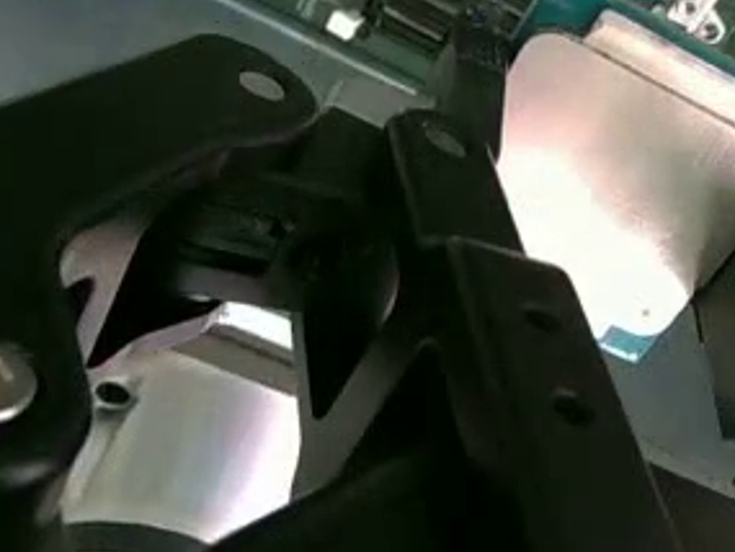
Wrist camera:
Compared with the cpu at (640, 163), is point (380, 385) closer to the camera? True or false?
true
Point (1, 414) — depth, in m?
around 0.067 m
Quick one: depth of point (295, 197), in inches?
around 4.1 in
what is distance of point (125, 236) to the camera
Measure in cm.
around 9.3 cm
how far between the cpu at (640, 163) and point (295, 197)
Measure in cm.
around 5.6 cm
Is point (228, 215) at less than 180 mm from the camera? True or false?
true
